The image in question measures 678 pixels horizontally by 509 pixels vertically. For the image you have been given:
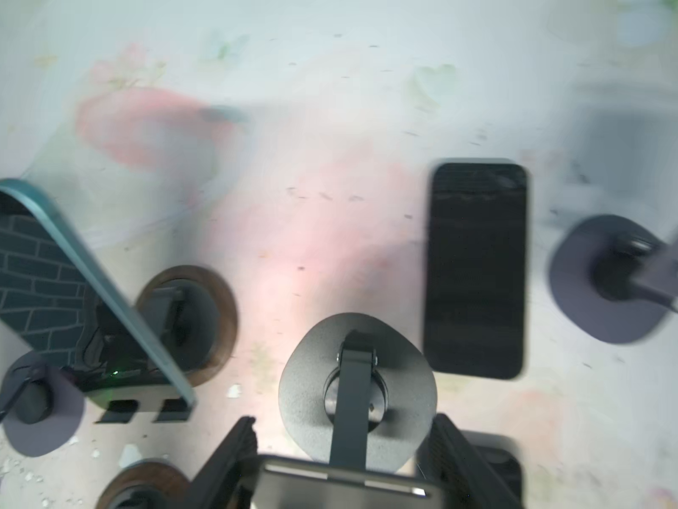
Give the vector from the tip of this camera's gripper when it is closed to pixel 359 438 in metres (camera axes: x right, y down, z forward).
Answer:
(0.008, 0.005, 0.003)

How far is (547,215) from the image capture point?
0.717ft

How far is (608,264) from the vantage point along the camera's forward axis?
20.5 centimetres

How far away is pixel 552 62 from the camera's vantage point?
23.7 cm

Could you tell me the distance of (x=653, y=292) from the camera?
14.9cm

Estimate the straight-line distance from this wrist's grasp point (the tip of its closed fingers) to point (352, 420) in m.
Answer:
0.011

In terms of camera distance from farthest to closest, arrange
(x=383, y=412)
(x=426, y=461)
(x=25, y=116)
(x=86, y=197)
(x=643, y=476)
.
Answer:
(x=25, y=116)
(x=86, y=197)
(x=643, y=476)
(x=383, y=412)
(x=426, y=461)

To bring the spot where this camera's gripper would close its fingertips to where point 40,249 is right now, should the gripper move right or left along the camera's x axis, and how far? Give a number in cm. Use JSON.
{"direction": "left", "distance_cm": 12.7}

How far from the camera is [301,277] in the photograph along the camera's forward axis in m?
0.234

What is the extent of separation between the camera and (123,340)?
152 millimetres

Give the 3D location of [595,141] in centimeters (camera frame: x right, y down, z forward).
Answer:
(19.7, -8.1, 22.3)

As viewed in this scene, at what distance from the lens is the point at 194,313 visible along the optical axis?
0.747 ft

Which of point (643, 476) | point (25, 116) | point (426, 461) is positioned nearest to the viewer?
point (426, 461)

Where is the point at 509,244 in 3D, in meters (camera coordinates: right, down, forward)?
(0.126, -0.007, 0.211)

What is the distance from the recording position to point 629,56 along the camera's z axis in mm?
230

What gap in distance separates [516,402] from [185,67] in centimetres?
38.8

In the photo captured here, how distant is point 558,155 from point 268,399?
0.287 m

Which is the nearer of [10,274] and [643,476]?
[10,274]

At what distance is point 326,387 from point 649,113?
0.992 ft

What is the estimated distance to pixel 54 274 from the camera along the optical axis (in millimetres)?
130

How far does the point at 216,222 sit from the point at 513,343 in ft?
0.822

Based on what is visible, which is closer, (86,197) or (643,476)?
(643,476)

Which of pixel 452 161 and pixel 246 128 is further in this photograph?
pixel 246 128

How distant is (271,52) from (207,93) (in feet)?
0.227

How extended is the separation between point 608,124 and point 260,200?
0.281 m

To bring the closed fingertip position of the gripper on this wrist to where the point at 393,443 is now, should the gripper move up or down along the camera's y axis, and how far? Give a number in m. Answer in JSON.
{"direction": "down", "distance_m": 0.031}

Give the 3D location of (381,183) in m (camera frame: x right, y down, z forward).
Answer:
(0.035, -0.054, 0.238)
